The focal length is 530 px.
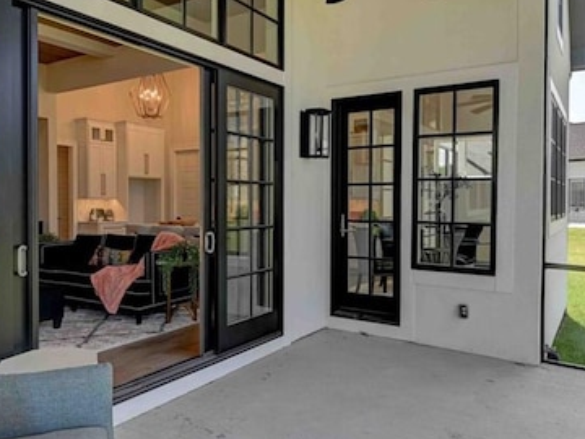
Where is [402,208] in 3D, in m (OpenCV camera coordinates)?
(1.07, -0.09, 5.31)

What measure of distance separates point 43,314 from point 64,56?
17.4 ft

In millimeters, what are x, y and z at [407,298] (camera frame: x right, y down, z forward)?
(1124, 789, 5249)

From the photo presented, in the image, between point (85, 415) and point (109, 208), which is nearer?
point (85, 415)

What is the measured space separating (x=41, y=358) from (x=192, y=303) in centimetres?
317

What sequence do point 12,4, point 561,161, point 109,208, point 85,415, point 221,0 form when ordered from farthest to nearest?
point 109,208 > point 561,161 > point 221,0 > point 12,4 > point 85,415

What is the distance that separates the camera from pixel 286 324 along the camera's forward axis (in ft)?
16.2

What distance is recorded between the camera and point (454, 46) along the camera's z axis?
5.05 metres

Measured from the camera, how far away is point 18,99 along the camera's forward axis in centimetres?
271

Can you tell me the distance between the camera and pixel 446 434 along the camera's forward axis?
10.0 ft

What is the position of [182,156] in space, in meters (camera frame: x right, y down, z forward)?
(-2.30, -1.28, 11.05)

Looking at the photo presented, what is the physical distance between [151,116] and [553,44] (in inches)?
257

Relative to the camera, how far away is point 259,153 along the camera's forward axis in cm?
471

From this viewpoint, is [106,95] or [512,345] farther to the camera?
[106,95]

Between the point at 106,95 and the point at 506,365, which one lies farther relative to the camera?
the point at 106,95

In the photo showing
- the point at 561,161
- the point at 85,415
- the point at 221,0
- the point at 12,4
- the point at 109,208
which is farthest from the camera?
the point at 109,208

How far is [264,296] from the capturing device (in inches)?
187

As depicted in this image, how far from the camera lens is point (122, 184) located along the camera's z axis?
10.2 meters

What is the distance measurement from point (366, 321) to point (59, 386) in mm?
3917

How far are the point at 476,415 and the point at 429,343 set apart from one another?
5.59 ft

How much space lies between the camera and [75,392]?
77.2 inches

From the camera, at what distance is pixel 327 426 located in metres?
3.13

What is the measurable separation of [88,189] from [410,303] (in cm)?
679
